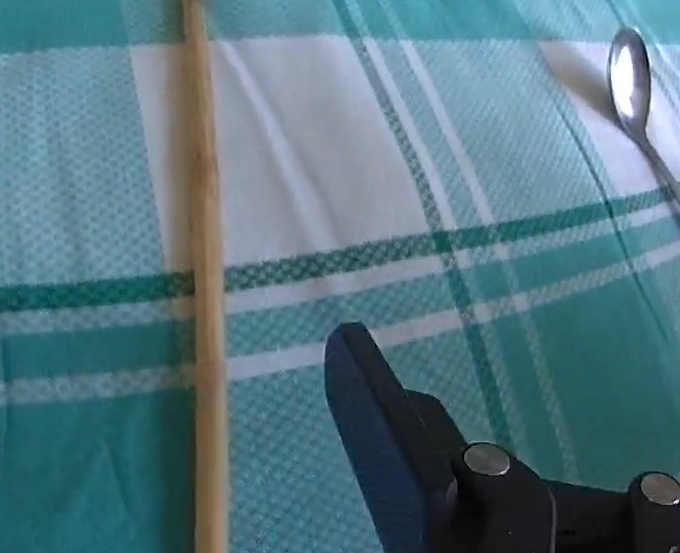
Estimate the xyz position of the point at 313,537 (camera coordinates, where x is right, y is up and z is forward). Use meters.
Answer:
(-0.003, -0.060, 0.140)

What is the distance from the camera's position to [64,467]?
0.125 m

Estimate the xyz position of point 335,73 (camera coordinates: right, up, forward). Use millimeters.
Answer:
(0, 65, 198)

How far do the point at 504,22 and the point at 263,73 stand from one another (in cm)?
12.0

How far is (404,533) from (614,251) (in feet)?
0.536

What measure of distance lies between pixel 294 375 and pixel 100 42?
0.113 m

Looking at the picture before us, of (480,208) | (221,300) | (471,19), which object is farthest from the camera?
(471,19)

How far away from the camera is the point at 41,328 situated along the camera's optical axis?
134mm

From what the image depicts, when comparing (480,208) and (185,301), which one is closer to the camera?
(185,301)

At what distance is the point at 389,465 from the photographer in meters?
0.091

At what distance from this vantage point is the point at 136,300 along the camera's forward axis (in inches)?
5.75

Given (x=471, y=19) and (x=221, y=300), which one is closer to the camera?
(x=221, y=300)

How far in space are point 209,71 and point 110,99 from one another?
32 mm

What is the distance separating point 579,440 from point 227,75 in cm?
15.4

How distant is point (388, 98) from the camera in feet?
0.665

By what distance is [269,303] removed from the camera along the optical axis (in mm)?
159

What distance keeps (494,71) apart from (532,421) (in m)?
0.130

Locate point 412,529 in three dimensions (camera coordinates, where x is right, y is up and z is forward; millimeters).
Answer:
(12, -34, 82)

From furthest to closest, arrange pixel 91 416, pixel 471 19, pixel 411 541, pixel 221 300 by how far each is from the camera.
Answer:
pixel 471 19 > pixel 221 300 > pixel 91 416 > pixel 411 541

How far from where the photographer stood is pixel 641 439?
187 millimetres

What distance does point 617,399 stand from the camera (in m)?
0.189

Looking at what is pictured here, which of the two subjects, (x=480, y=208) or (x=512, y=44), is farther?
(x=512, y=44)

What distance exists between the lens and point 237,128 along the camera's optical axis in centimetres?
17.6
